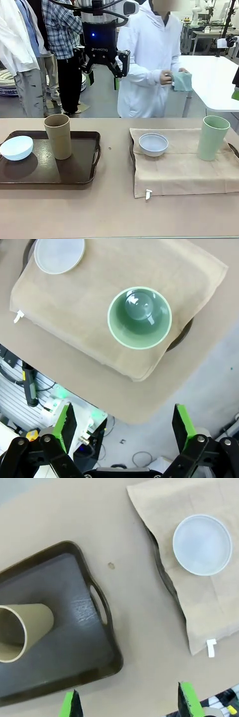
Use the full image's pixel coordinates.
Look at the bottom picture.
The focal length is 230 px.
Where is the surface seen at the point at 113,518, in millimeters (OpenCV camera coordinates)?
(-13, -163, 462)

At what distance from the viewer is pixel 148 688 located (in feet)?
1.586

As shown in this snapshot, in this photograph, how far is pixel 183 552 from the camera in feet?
1.425

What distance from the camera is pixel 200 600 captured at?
1.485 feet

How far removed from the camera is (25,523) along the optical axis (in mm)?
471

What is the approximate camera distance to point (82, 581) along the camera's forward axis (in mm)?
470

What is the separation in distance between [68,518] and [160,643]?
12.79 inches

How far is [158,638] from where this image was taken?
1.558 ft

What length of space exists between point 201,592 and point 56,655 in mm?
332

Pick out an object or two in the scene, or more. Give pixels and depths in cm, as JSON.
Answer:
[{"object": "dark brown tray", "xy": [65, 581], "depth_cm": 47.1}, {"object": "greyish white bowl", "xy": [203, 544], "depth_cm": 43.9}, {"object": "upright tan brown cup", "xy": [14, 633], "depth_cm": 41.8}]

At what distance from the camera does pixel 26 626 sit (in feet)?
1.046

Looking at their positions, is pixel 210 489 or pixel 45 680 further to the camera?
pixel 45 680

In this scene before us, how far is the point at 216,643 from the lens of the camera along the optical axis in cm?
47.0

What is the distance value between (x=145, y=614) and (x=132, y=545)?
14.4 cm

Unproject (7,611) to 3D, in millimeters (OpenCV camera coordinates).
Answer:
(-199, 23, 384)

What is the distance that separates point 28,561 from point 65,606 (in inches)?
4.81

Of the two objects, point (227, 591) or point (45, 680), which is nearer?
point (227, 591)
